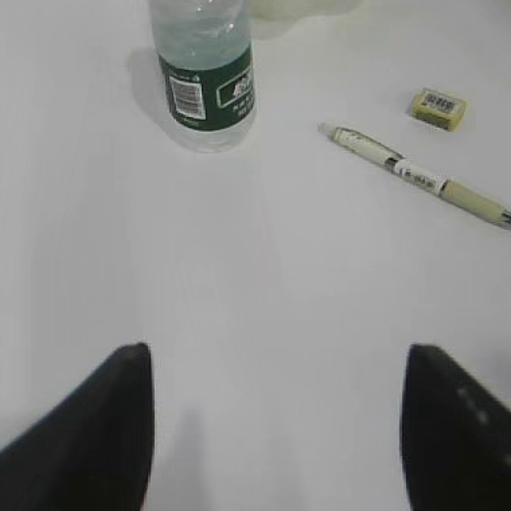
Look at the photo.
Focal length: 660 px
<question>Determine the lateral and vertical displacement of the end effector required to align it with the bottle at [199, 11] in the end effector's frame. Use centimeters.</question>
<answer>Aligning the claw with the bottle at [199, 11] in the gripper's own frame takes 4 cm to the left and 5 cm up.</answer>
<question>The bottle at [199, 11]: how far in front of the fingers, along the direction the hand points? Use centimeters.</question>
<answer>Close to 28 cm.</answer>
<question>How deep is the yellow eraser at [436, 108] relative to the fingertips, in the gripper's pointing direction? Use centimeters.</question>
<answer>Around 35 cm forward.</answer>
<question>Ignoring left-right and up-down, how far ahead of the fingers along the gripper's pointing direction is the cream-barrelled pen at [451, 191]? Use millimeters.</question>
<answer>Still 299 mm.</answer>
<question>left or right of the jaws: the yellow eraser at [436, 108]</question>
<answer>Right, that's it.</answer>
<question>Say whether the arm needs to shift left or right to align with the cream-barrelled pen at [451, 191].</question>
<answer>The cream-barrelled pen at [451, 191]? right.</answer>
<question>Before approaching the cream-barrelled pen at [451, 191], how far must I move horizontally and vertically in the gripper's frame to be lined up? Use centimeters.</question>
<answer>You'd move 12 cm to the right and 6 cm down.</answer>
